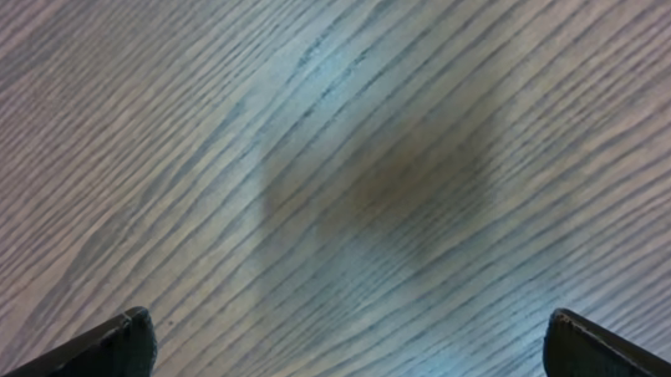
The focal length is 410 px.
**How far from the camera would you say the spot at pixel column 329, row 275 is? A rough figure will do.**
21 centimeters.

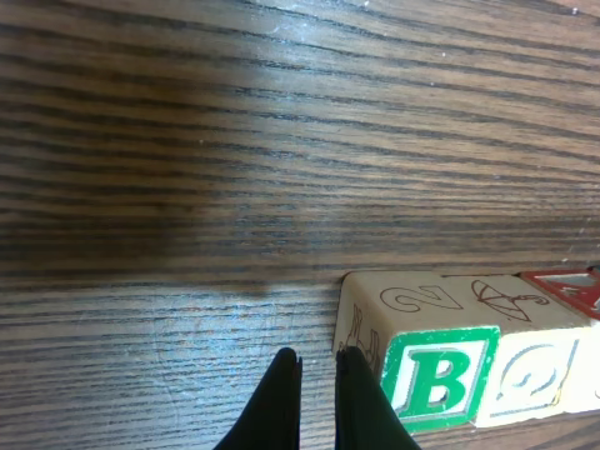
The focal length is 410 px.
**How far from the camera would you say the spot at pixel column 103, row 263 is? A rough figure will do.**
10 centimeters.

